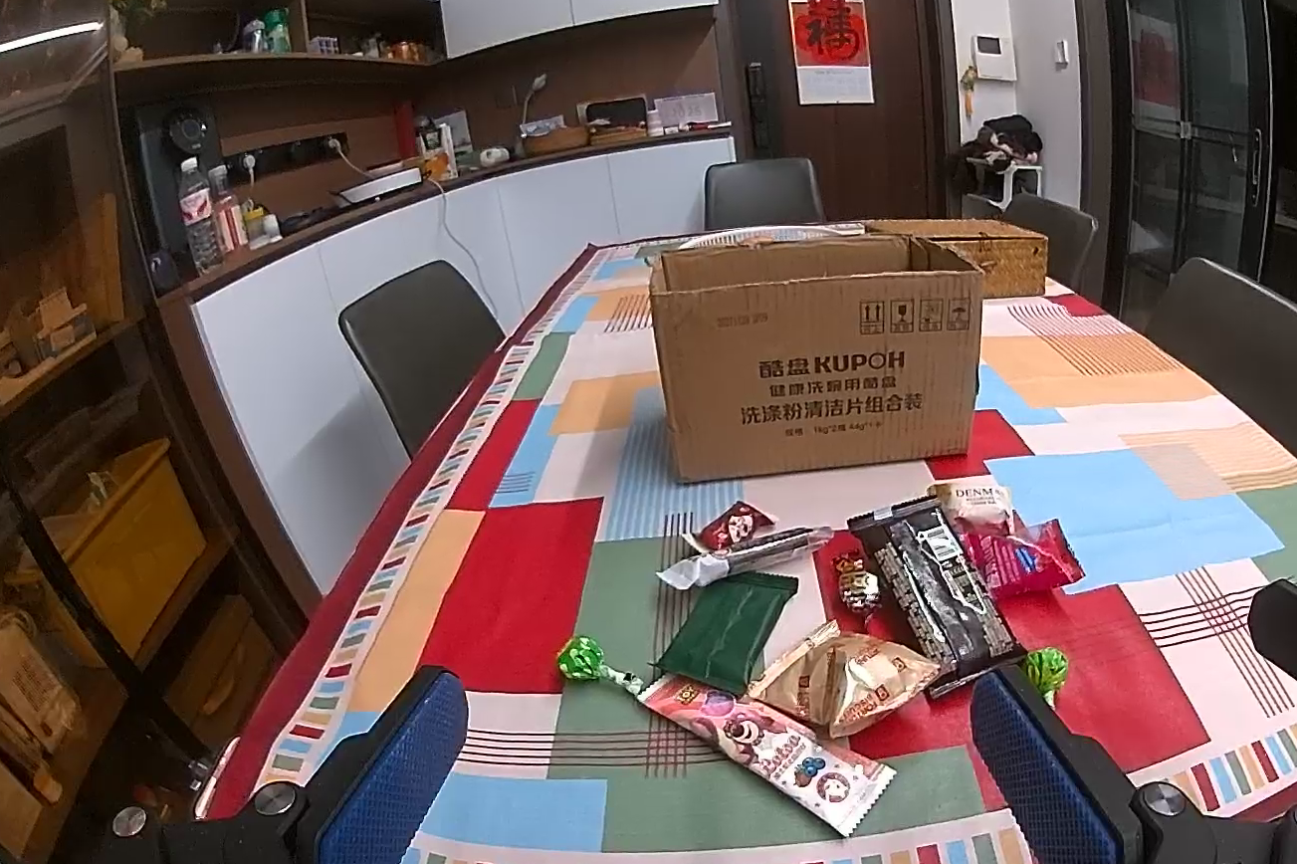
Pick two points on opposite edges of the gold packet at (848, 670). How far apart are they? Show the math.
Actual span ≈ 5.2 cm
Edge pixels: (815, 732), (868, 635)
Apparent span = √((868 - 815)² + (732 - 635)²) = 111 px
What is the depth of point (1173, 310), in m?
0.679
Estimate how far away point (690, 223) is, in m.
2.093
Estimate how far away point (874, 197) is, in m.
2.456
